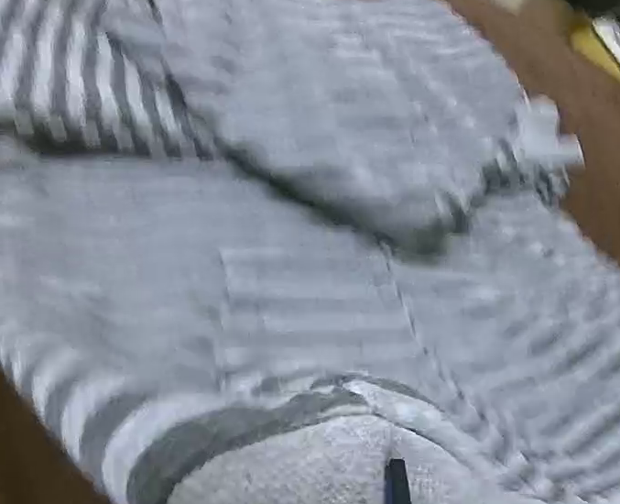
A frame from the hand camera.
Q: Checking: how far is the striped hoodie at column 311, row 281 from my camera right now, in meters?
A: 0.284 m
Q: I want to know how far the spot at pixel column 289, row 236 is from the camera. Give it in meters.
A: 0.295 m
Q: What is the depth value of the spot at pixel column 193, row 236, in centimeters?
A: 27.0 cm
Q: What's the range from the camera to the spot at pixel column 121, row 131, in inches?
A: 11.1 in
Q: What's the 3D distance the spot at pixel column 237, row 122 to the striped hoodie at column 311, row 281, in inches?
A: 3.8 in
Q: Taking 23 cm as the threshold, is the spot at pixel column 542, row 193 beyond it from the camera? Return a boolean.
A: true
